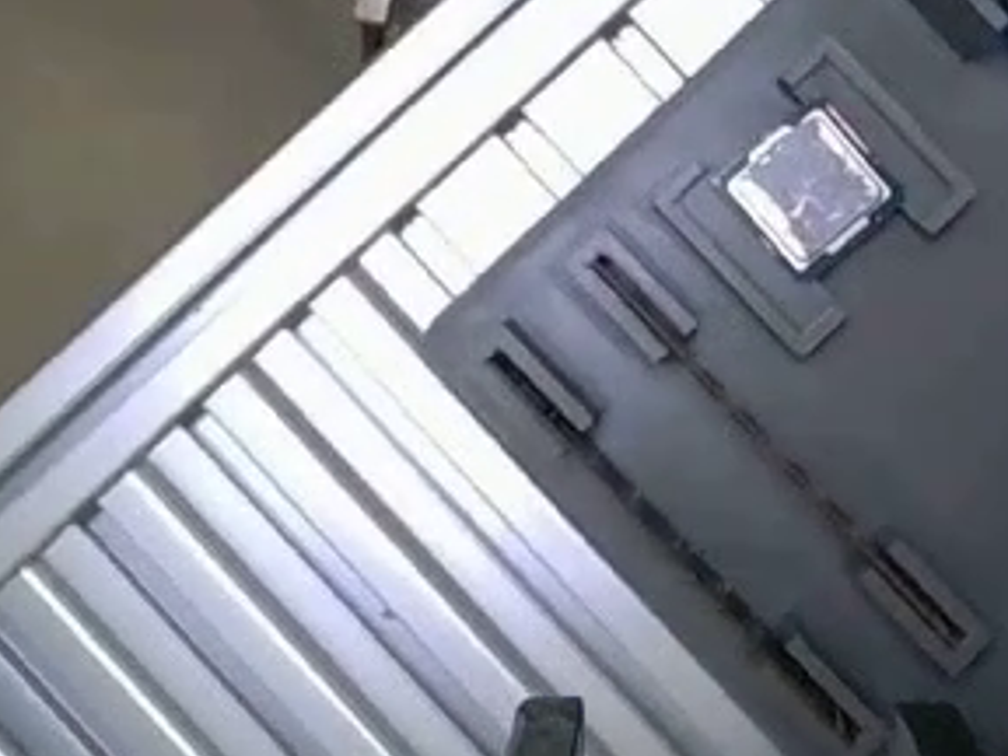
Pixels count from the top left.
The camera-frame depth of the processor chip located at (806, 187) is 0.360 m.
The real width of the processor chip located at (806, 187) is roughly 0.033 m.
